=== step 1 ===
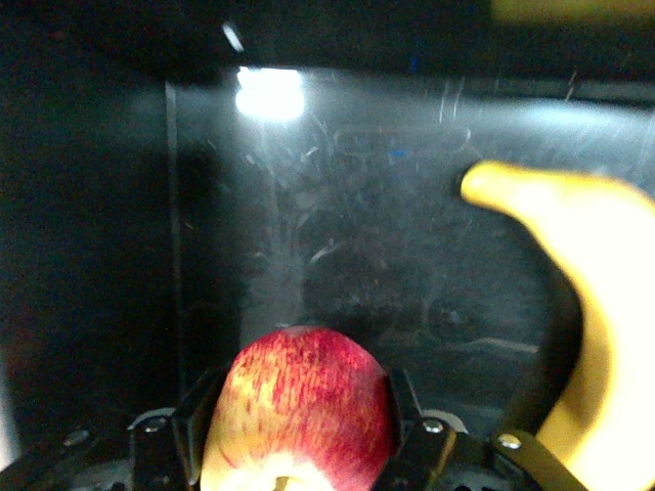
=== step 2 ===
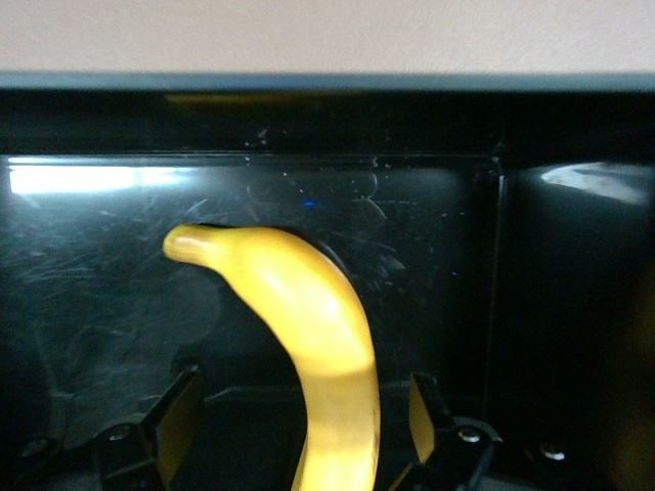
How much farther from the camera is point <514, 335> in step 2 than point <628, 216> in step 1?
5 cm.

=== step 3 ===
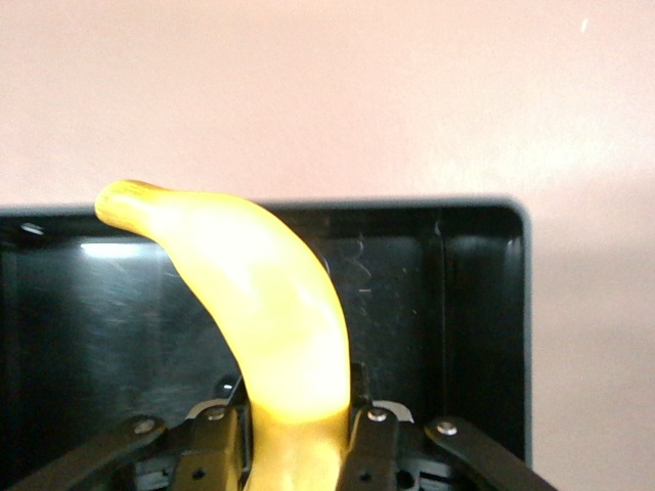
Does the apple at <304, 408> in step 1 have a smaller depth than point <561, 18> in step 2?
Yes.

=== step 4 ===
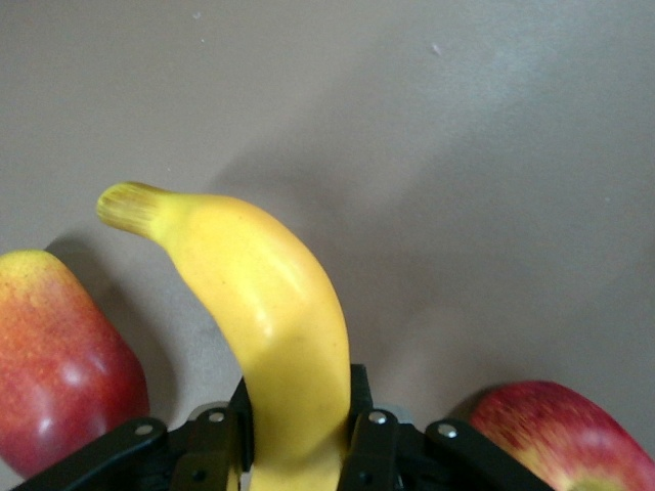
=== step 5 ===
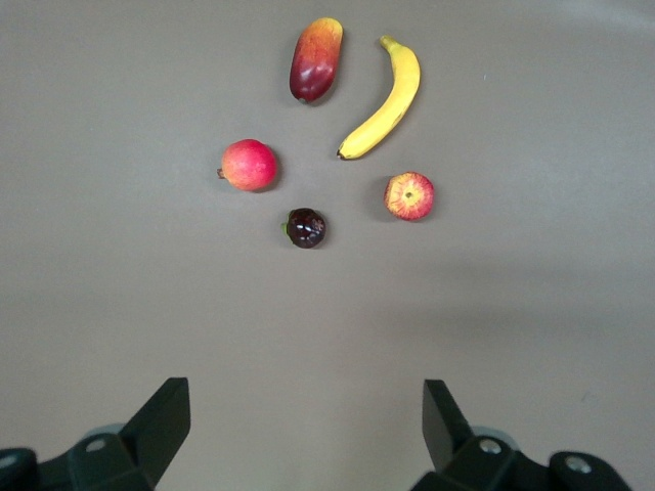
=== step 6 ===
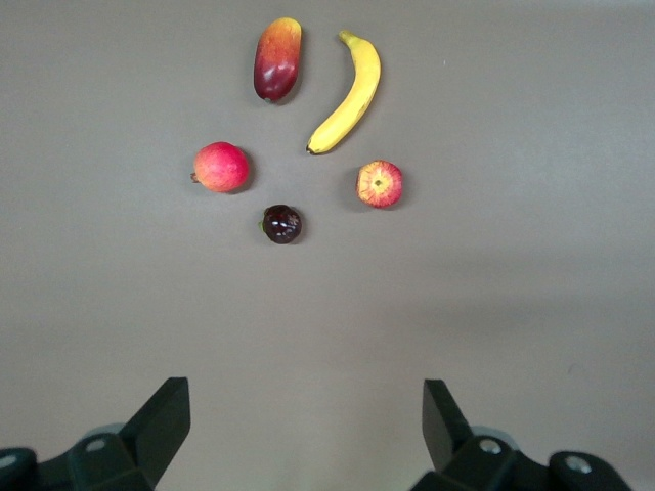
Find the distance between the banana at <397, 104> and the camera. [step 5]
57 cm.

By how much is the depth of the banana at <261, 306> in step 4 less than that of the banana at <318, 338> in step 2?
4 cm.

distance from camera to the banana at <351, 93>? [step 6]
59 cm.

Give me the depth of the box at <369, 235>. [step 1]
19 cm.

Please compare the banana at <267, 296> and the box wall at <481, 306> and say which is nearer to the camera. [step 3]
The banana.

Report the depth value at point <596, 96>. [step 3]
27 cm.

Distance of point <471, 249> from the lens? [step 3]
25 cm.

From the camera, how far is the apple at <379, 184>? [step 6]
57 cm.

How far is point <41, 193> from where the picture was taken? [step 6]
67 cm.

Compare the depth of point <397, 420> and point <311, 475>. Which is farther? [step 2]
Point <397, 420>.

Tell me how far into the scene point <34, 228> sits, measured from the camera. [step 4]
22 cm.

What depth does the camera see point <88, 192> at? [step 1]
16 cm.

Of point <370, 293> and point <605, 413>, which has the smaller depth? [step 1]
Point <605, 413>.

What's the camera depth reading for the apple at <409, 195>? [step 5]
56 cm.

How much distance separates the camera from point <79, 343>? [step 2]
20 cm.

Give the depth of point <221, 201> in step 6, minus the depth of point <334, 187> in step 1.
46 cm.

